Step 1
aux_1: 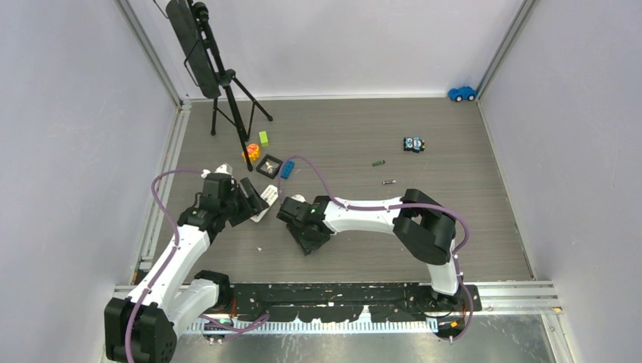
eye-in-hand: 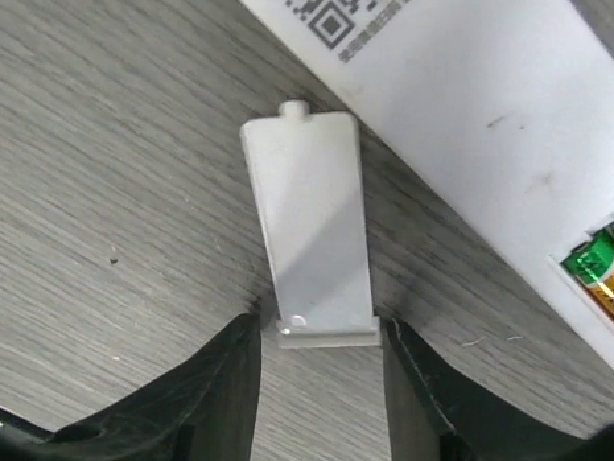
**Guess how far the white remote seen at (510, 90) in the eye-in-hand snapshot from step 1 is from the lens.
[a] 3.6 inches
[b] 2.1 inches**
a

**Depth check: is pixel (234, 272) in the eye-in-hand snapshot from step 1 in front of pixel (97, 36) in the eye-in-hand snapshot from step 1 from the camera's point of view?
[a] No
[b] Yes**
a

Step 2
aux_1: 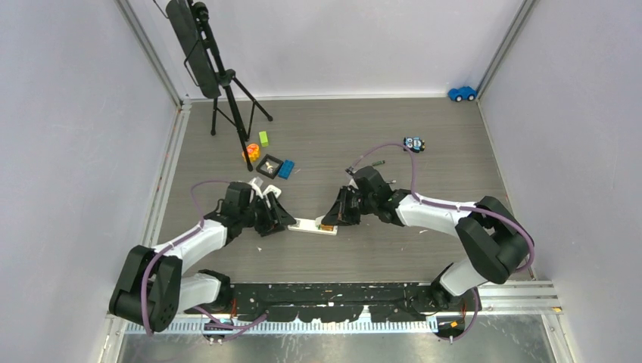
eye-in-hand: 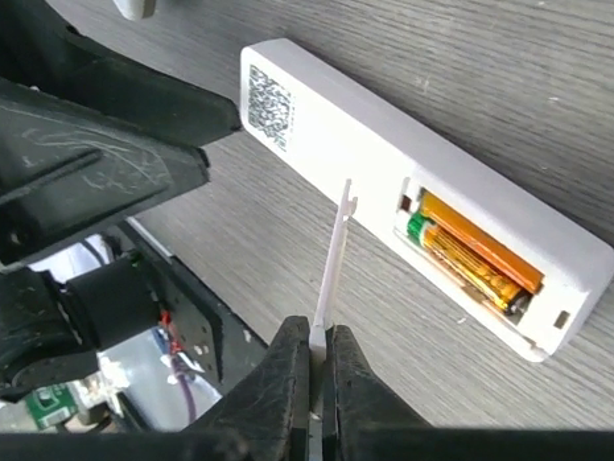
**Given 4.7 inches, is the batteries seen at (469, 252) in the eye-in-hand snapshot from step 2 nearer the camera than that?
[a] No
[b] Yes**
a

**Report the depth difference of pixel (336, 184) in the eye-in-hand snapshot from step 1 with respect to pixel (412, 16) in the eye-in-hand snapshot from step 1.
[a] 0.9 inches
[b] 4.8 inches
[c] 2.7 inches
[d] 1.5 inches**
d

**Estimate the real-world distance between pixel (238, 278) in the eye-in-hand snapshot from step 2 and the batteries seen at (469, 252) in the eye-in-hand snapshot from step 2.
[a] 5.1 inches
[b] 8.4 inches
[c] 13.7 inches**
b

